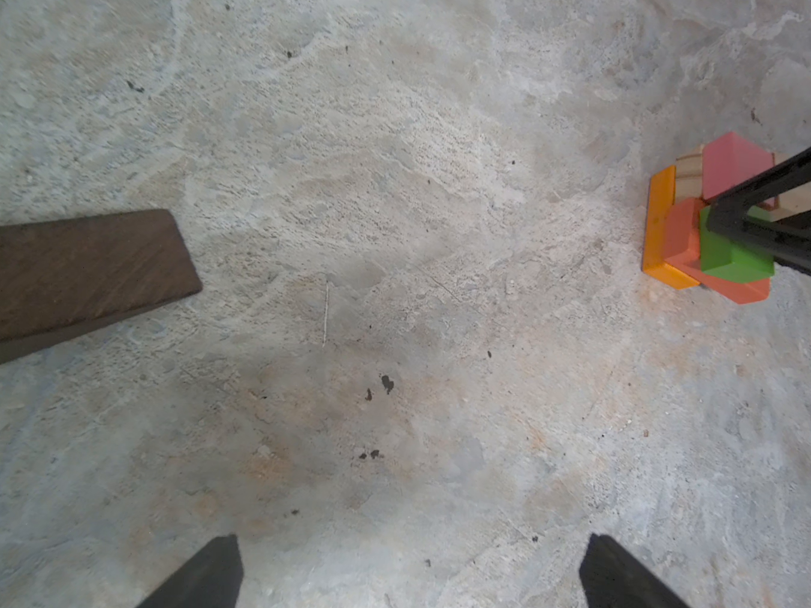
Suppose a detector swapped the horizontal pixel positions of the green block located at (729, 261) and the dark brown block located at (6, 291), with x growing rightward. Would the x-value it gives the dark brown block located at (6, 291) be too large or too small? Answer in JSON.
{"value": "too large"}
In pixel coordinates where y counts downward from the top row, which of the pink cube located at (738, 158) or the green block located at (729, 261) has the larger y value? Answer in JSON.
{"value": "the green block"}
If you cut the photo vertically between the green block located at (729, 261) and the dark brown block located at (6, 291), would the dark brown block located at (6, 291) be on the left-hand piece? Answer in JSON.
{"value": "yes"}
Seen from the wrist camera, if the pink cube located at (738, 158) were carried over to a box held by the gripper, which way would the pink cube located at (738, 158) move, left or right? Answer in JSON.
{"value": "left"}
